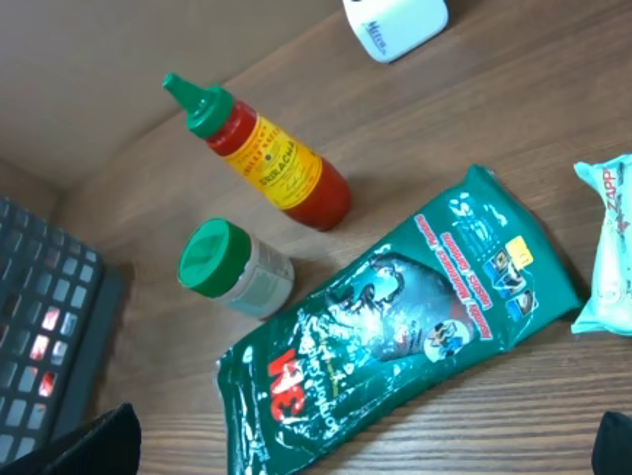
After rotating the image 180 degrees, would the bottle at (x=275, y=162) be shown higher than the green pouch?
[A] yes
[B] no
Answer:
B
Would packing the green lid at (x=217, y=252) away shrink the tally of items right of the gripper in the camera's view?
[A] no
[B] yes
Answer:
A
Which of the image's two halves, left or right, should you print if you want the green lid in the print?
[A] left
[B] right
Answer:
A
For someone standing opposite the camera and facing it, is the green pouch to their left or right of the bottle at (x=275, y=162)?
[A] right
[B] left
Answer:
B
Which edge of the photo, left or right, is the green pouch nearer to?
[A] right
[B] left
Answer:
A
From the camera's perspective, if the gripper moves sideways to knock the bottle at (x=275, y=162) aside, is the gripper side farthest from the bottle at (x=275, y=162) its right or left?
[A] right
[B] left
Answer:
A
